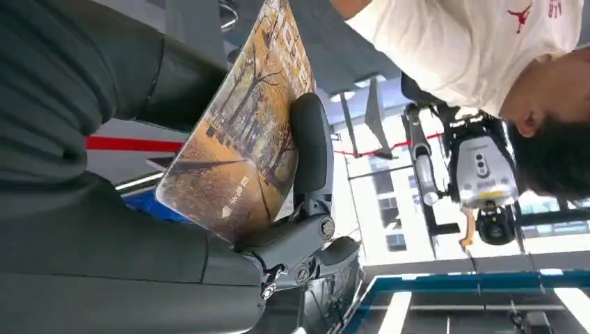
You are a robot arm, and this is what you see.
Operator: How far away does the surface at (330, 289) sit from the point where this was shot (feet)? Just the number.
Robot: 10.0
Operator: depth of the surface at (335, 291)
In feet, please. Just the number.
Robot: 10.5
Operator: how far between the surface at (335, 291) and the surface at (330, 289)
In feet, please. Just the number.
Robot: 0.6
